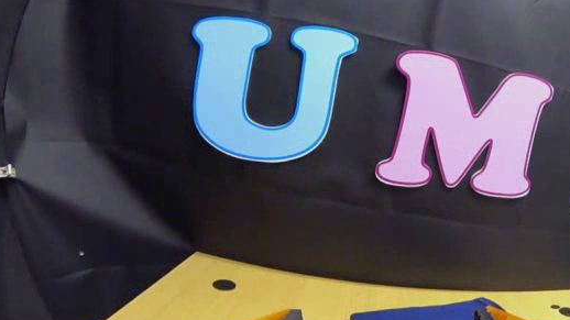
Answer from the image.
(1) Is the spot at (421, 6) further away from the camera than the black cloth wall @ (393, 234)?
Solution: no
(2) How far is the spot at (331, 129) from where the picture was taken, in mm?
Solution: 683 mm
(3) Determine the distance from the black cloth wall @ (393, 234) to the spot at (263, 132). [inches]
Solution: 14.3 in
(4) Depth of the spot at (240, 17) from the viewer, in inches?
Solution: 26.1 in
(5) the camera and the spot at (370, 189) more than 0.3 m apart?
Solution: yes
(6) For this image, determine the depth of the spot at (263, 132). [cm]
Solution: 70.0 cm
